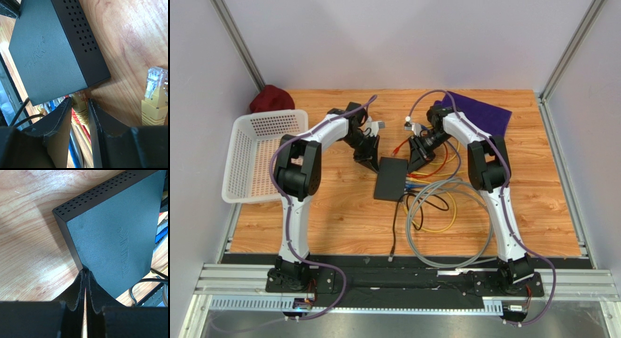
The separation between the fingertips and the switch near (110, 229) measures 2 inches.
